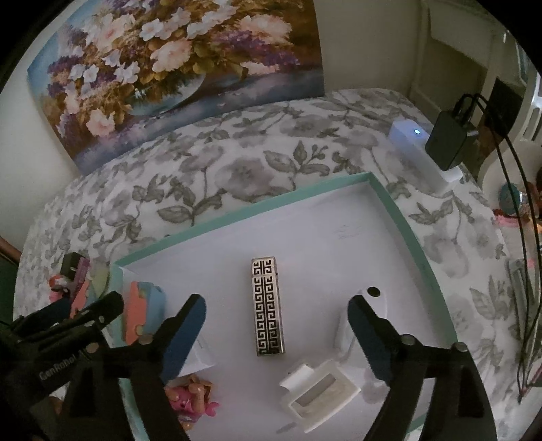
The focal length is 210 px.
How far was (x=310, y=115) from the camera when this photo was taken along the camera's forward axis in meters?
0.28

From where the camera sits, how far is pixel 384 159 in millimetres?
223

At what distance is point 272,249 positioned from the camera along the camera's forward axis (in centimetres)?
18.9

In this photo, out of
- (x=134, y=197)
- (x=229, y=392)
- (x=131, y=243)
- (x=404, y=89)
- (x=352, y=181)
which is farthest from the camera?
(x=404, y=89)

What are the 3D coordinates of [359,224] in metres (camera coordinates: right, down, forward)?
(0.081, -0.014, 0.187)

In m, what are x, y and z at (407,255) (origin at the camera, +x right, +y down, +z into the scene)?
(0.121, 0.015, 0.162)

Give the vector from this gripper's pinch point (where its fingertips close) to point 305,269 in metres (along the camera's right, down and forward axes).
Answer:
(0.026, -0.010, 0.048)

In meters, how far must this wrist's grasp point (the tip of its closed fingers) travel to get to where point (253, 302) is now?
0.05

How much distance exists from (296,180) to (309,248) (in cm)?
8.4

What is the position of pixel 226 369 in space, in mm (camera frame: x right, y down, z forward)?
(-41, 110, 149)

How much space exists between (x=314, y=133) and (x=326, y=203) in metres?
0.12

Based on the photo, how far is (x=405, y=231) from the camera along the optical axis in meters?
0.16

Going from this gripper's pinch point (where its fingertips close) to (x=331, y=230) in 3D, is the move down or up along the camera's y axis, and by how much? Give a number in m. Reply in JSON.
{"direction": "up", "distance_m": 0.044}

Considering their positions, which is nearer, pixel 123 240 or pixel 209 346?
pixel 209 346

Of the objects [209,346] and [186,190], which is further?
[186,190]

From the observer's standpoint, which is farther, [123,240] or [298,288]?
[123,240]

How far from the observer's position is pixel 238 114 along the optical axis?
0.31 metres

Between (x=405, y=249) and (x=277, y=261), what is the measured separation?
119mm

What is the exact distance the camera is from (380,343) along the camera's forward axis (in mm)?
67

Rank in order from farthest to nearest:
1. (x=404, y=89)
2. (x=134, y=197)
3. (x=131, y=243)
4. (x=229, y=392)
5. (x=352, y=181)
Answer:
(x=404, y=89), (x=134, y=197), (x=131, y=243), (x=352, y=181), (x=229, y=392)

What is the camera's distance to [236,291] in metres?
0.18

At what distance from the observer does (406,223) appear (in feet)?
0.50

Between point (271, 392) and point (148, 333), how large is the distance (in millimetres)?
120

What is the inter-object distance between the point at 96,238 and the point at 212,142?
0.24 meters

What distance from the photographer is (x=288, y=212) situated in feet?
0.65

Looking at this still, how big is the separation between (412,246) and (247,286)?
15.0 cm

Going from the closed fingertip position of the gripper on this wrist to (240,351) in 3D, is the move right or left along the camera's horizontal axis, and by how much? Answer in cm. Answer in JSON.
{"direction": "left", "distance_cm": 3.0}
